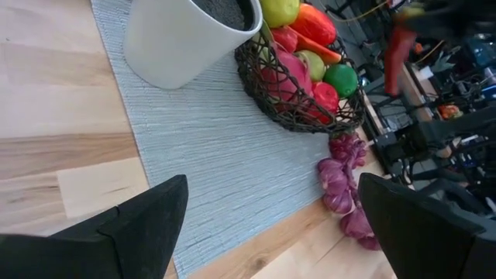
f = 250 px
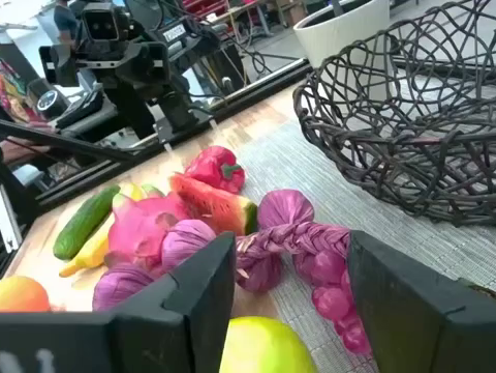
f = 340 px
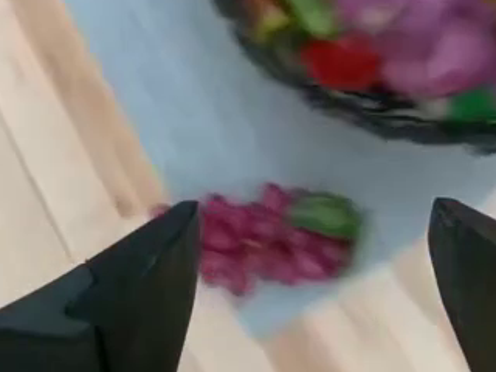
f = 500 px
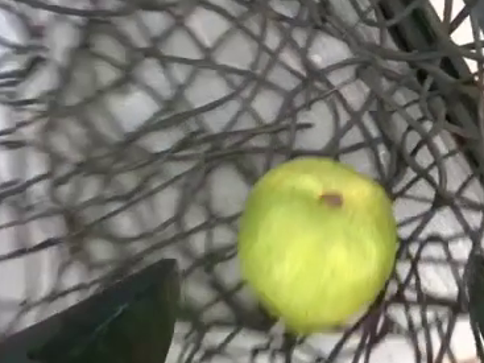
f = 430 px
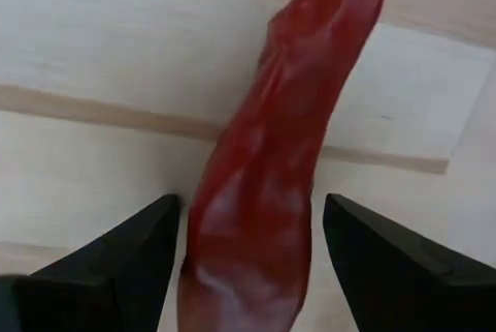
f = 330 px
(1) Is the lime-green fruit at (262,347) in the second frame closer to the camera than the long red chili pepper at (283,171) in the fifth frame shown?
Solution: no
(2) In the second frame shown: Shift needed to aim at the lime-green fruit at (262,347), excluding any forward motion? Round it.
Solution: left 0 in, down 3 in
